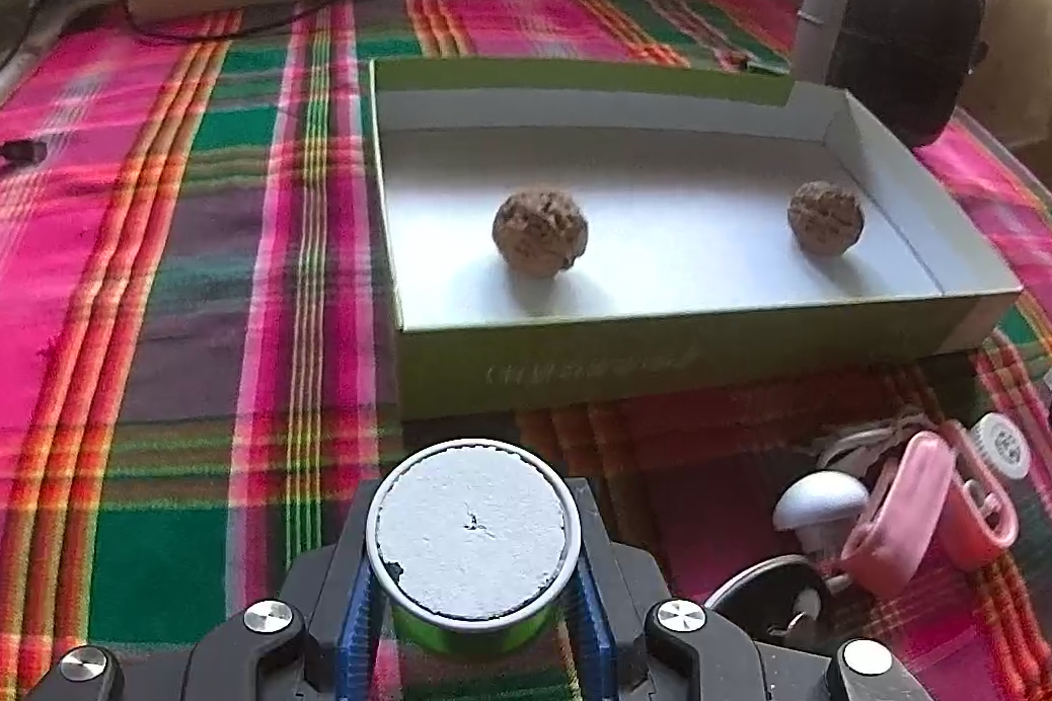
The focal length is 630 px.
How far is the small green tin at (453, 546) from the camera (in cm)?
9.9
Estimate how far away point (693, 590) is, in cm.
13.7
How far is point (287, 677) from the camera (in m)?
0.070
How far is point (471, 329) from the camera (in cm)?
13.8
